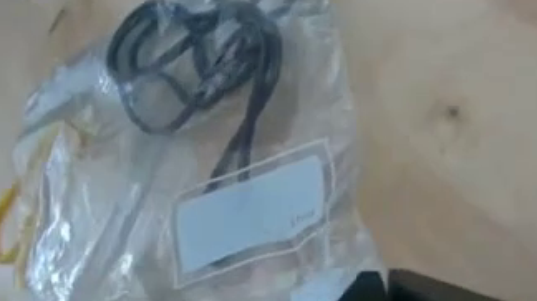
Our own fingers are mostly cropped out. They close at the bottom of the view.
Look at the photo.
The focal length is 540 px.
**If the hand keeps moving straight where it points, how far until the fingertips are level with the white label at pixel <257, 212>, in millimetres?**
The white label at pixel <257, 212>: 52 mm.

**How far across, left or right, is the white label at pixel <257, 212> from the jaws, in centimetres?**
Roughly 3.3 cm left.

